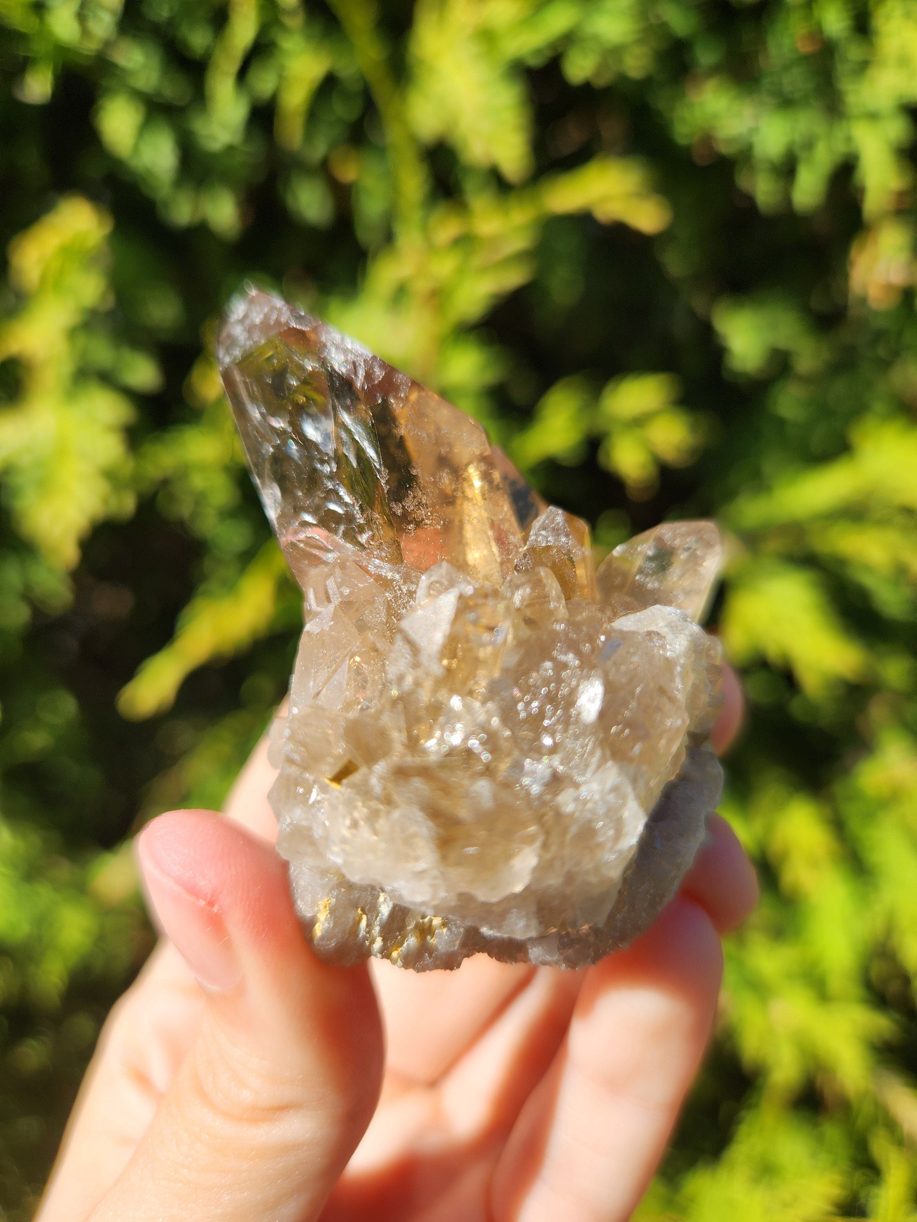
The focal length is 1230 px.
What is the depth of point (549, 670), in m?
0.104
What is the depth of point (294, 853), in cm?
10.6
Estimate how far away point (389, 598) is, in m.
0.115
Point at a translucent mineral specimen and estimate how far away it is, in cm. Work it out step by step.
Position in the image: (464, 676)
Opposite edges: (268, 295), (596, 959)
Size in the image = √((596 − 268)² + (959 − 295)²) = 741 px
Physical size ≈ 6.6 cm
Depth = focal length × physical size ÷ size in the image = 1230 × 6.6 ÷ 741 = 11.0 cm
